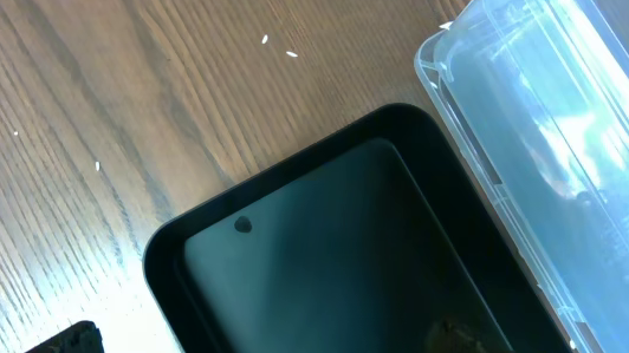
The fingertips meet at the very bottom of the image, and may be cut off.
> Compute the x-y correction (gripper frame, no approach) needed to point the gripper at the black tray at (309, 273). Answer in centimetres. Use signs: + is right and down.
3.1, 7.9
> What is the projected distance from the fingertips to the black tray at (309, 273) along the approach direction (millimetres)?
137
